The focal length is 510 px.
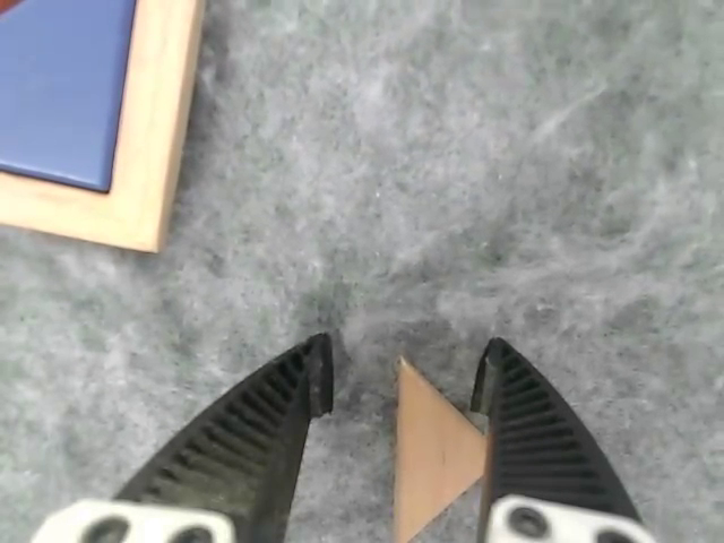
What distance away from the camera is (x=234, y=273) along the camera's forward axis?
0.119 metres

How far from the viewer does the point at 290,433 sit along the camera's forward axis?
0.098 m

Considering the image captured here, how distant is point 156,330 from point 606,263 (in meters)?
0.110

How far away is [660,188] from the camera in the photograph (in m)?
0.126

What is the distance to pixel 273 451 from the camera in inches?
3.50

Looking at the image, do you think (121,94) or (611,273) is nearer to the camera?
(121,94)

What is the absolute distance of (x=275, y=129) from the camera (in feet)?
0.372

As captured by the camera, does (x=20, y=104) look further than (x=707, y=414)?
No

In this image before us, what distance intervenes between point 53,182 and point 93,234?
0.012m

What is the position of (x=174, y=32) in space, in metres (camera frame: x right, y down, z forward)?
(-0.035, -0.046, 0.100)

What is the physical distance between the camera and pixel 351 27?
0.364ft

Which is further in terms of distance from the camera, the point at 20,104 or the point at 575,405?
the point at 575,405

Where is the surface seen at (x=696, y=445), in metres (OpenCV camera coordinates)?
(0.094, 0.049, 0.142)

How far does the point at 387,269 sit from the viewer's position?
0.122 metres

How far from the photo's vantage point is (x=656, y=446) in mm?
140

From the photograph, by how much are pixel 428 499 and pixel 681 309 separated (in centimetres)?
8.1

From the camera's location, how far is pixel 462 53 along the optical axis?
11.5 centimetres

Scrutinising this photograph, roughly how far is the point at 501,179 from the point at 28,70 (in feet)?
0.330

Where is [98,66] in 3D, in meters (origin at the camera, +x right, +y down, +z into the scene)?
(-0.049, -0.038, 0.099)
